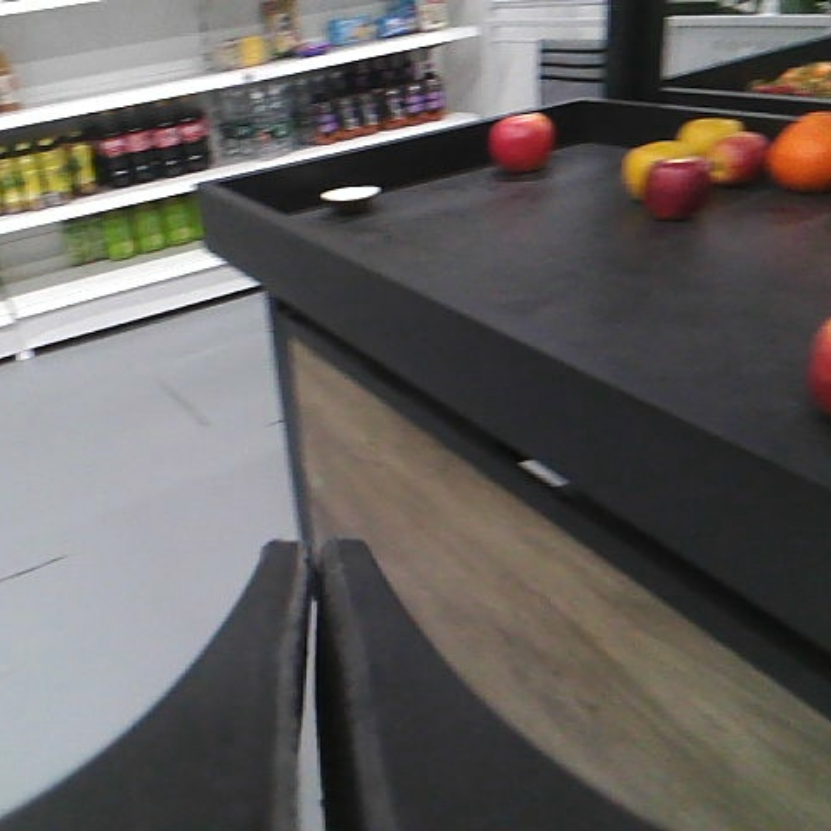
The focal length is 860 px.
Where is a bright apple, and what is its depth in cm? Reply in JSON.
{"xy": [521, 139], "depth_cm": 133.0}
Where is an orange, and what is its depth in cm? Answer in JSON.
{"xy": [807, 156], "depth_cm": 106.6}
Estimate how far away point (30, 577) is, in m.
1.813
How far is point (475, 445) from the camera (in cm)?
61.8
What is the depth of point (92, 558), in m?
1.847
